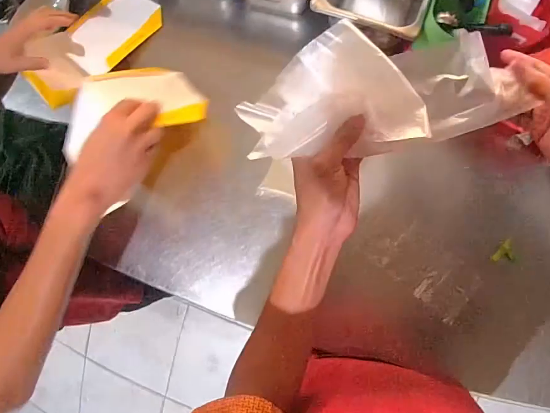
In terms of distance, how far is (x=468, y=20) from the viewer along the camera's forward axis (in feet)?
1.463

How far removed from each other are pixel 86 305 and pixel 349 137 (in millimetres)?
661

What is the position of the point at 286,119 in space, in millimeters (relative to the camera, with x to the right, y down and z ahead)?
(9, -78, 342)

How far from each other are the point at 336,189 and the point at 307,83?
0.099 metres

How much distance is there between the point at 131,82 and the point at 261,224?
0.281 metres

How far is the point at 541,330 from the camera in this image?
1.663 ft

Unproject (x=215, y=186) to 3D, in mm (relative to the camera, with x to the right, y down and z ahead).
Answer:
(-90, -30, 585)

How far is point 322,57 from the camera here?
0.322 m

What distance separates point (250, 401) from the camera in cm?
34.3

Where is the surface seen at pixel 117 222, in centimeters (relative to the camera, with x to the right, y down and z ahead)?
(-29.2, 2.3, 67.1)

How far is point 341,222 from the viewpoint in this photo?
361 mm

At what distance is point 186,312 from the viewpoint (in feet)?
4.712

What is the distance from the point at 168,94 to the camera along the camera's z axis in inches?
19.79

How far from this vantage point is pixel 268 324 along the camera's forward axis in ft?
1.209

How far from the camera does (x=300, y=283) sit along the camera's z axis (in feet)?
1.188
